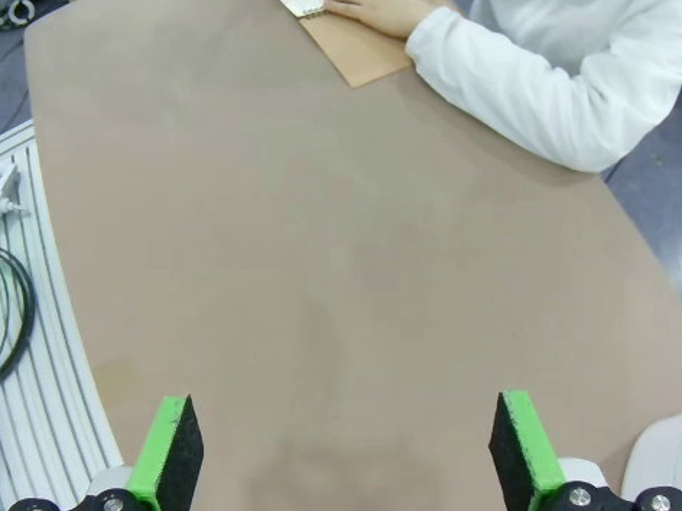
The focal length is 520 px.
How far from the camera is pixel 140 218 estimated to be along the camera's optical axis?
533 mm

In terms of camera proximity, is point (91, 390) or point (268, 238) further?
point (91, 390)

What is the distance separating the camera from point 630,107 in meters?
0.501

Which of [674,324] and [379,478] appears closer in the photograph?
[379,478]

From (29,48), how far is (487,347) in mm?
740

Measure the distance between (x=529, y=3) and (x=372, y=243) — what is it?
0.432 m

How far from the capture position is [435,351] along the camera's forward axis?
48.3 centimetres

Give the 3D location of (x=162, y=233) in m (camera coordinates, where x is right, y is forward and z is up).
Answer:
(-0.186, 0.526, 0.023)

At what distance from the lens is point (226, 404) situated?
45.9 cm

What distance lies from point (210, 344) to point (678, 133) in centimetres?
203.1

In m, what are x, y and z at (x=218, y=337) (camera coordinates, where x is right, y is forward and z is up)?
(-0.116, 0.484, -0.077)

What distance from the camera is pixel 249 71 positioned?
61.5cm

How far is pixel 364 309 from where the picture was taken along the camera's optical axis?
0.498 metres

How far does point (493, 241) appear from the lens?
0.529 meters

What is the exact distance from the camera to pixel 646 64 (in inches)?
18.86

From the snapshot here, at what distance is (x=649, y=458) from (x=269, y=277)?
0.404 metres

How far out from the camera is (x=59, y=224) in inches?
20.82

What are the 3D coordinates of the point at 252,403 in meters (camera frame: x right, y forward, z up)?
(-0.081, 0.460, -0.134)

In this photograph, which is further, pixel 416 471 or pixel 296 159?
pixel 296 159

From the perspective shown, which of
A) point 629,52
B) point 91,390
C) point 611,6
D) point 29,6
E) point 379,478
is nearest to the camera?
point 379,478

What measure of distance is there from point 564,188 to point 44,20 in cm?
78.0

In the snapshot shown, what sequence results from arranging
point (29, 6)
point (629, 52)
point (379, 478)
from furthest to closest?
1. point (29, 6)
2. point (629, 52)
3. point (379, 478)

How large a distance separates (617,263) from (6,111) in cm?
203.8
